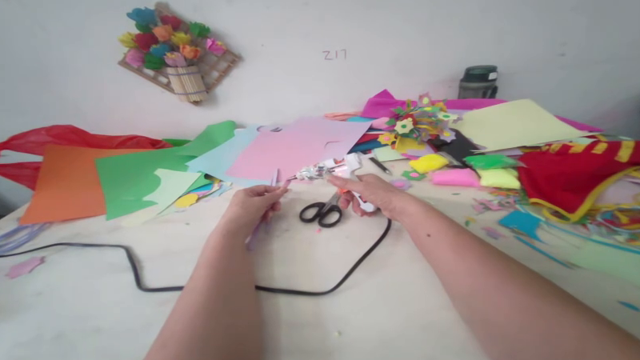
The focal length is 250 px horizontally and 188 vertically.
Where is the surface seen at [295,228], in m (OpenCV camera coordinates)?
(-0.037, 0.092, 0.378)

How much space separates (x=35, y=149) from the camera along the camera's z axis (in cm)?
45.1

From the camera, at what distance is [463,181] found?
437 millimetres

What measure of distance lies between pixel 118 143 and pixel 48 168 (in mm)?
142

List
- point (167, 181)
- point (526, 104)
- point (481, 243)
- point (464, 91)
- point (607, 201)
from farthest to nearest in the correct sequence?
point (464, 91) → point (526, 104) → point (167, 181) → point (607, 201) → point (481, 243)

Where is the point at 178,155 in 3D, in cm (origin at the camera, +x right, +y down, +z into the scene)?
(-33.9, -7.9, 56.9)

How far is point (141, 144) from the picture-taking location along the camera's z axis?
573 millimetres

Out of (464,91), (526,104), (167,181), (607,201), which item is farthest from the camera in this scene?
(464,91)

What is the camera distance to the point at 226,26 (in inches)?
21.63

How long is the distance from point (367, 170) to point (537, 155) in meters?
0.280

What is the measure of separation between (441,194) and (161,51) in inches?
27.88

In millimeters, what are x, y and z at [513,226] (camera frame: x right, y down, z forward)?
(245, 77, 349)

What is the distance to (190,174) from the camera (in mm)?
521

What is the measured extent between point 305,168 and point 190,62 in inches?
20.60

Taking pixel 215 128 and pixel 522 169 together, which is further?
pixel 215 128

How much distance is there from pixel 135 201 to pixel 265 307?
0.372 metres

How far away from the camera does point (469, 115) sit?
0.595 m

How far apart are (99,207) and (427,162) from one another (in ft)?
2.105

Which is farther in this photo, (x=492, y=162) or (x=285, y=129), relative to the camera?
(x=285, y=129)

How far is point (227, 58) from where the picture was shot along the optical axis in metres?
0.593

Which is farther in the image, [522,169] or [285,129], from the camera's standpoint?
[285,129]

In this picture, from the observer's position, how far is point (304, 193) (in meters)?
0.450

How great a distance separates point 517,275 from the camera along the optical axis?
0.229 m
